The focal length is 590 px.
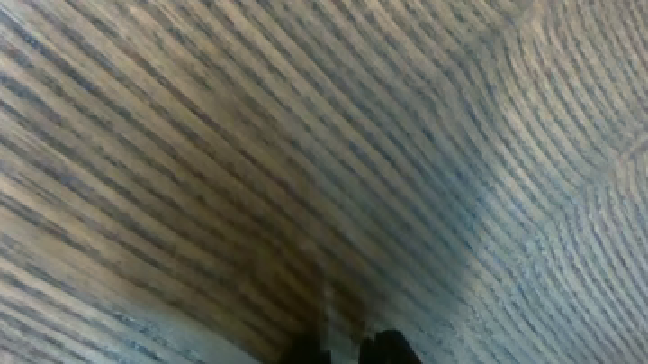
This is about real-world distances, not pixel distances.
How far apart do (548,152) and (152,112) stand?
63 mm

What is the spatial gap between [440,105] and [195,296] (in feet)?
0.151

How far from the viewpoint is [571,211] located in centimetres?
10.4

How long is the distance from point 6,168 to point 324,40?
42 mm

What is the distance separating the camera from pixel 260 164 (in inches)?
3.22

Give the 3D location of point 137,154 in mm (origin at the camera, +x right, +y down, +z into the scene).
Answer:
(-24, -4, 76)

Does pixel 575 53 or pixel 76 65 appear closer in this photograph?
pixel 76 65

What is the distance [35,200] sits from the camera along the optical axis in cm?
7.5

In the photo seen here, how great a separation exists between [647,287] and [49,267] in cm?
11.2

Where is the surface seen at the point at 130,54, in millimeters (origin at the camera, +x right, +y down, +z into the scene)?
(-23, -15, 71)

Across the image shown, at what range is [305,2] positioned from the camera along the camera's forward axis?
0.243 feet

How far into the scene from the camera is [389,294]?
3.89 inches

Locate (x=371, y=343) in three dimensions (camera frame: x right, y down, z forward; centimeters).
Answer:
(0.8, 2.7, 10.0)

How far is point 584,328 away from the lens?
4.67 inches

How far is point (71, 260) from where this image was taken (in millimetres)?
80

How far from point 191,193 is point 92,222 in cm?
1.3

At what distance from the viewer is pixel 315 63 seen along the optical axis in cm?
7.8

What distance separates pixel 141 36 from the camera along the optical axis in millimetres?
70

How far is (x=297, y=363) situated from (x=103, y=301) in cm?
2.8
